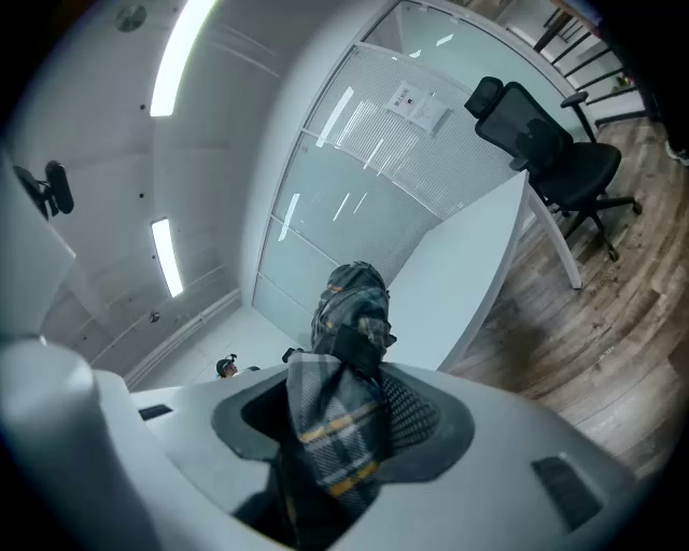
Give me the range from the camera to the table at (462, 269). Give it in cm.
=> That's 57.9cm.
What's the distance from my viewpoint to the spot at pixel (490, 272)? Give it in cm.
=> Close to 42.8cm.
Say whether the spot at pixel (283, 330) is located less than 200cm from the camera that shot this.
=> no
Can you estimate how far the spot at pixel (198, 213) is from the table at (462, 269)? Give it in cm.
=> About 310.4cm, straight-line.
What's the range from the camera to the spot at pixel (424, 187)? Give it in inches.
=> 49.1in.
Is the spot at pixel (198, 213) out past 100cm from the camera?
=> yes
